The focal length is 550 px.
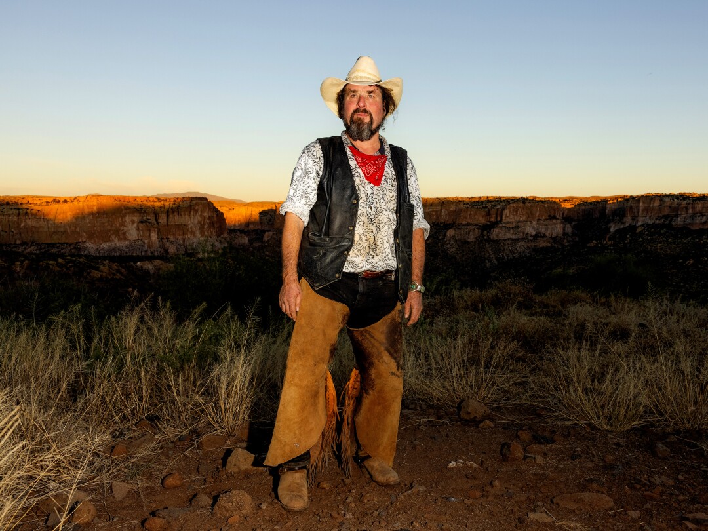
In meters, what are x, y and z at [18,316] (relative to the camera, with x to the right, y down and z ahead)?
(-4.17, 0.63, 6.85)

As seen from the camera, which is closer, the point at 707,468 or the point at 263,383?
the point at 707,468

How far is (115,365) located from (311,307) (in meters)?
2.15

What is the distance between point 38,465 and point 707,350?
5805 mm

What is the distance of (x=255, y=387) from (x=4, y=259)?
1033 inches

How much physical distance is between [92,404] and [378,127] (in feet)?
8.68

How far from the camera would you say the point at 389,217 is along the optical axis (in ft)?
9.67

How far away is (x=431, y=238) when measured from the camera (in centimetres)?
5869

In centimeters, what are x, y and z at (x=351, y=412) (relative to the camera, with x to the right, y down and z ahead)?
(-1, 87, 325)

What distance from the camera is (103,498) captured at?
9.06ft

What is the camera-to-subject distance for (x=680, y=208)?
2242 inches

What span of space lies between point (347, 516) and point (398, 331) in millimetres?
985

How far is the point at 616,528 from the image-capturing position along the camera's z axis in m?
2.54

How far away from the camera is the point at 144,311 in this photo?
20.7 ft

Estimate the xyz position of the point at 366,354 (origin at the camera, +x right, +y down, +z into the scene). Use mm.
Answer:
(71, 497, 3057)

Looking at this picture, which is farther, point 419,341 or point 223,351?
point 419,341

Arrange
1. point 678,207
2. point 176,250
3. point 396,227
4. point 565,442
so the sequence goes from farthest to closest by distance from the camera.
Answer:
point 176,250
point 678,207
point 565,442
point 396,227

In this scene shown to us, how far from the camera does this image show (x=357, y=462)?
3.21 m

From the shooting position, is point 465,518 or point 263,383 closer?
point 465,518

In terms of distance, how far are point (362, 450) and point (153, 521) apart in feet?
3.96

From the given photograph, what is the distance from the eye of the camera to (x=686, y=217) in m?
51.7

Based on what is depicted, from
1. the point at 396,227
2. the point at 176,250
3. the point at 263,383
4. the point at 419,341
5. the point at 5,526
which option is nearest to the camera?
the point at 5,526

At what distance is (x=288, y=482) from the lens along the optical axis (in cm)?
279
